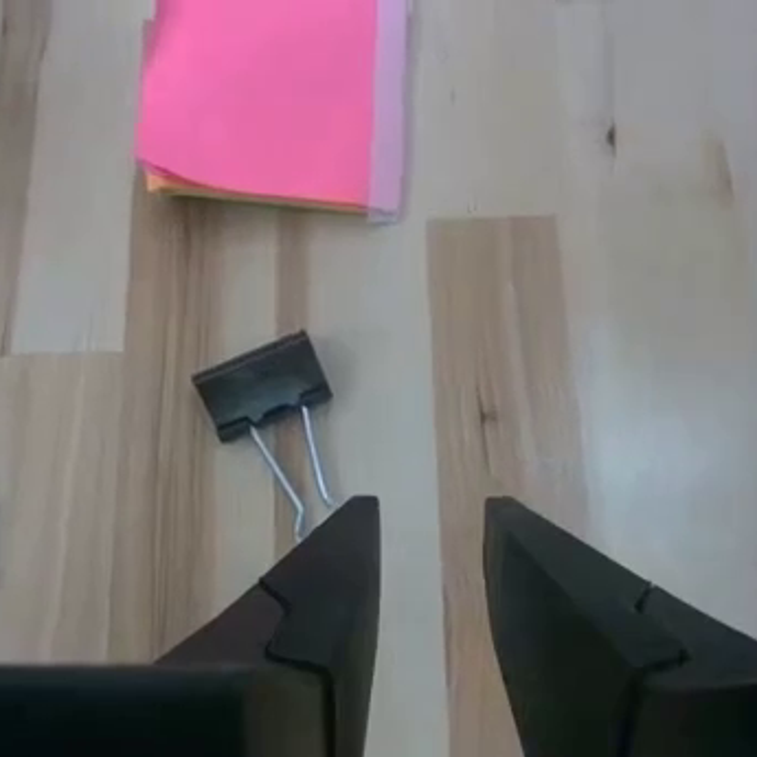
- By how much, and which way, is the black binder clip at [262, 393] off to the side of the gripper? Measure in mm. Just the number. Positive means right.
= -38
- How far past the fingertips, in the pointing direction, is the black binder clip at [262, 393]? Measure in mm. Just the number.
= 83
